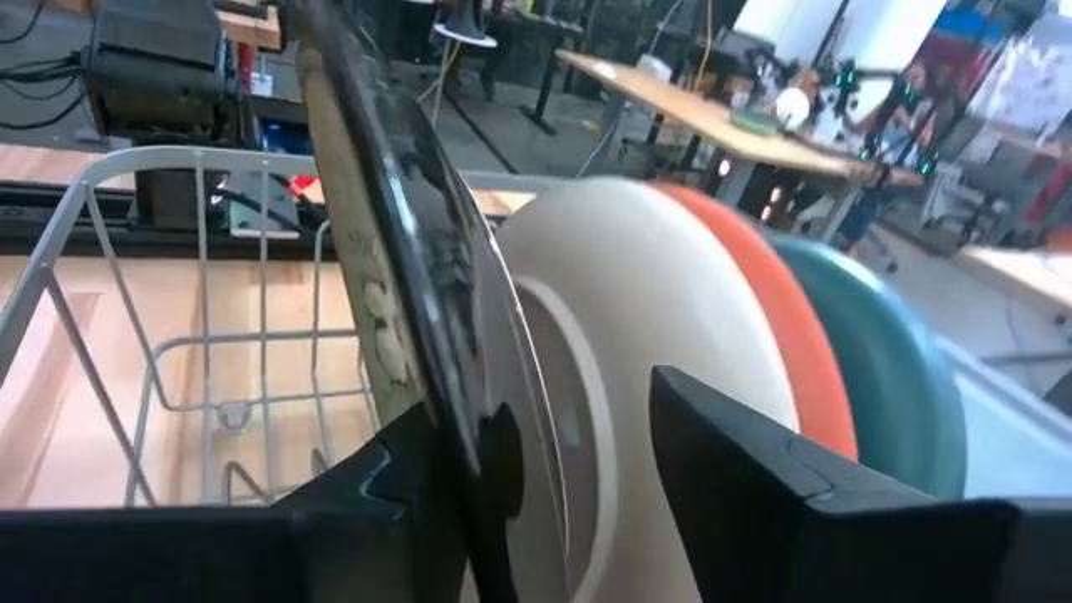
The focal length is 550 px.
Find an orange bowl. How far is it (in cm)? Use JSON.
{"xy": [779, 319], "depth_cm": 14.8}
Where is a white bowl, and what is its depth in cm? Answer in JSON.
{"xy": [645, 319], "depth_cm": 15.4}
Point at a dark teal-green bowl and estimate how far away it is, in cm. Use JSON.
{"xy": [880, 394], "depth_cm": 19.6}
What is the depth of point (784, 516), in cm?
6.1
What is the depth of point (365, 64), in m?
0.083
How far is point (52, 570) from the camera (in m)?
0.035
